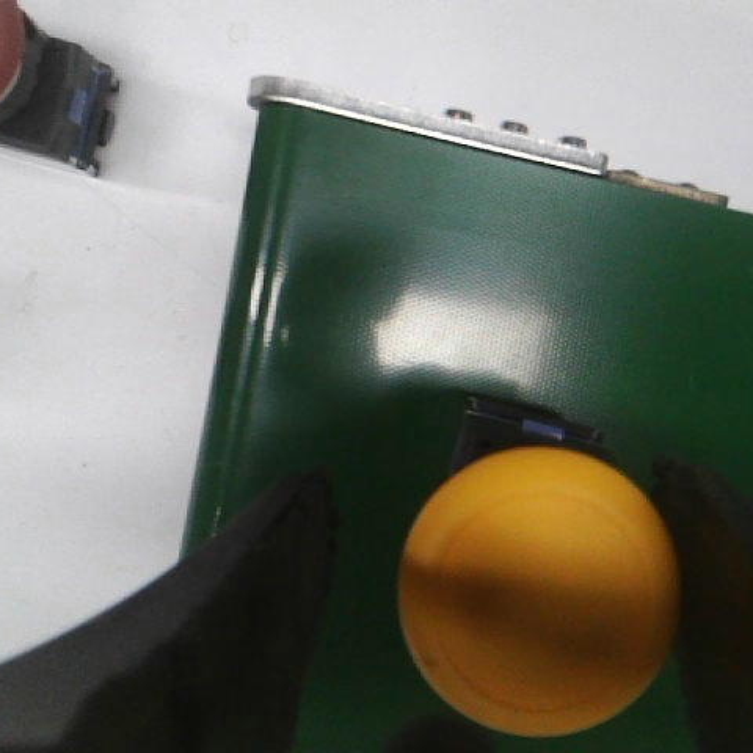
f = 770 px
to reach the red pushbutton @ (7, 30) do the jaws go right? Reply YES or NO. NO
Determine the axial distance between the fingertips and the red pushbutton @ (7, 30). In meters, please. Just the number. 0.070
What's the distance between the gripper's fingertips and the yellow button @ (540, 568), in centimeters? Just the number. 1.4
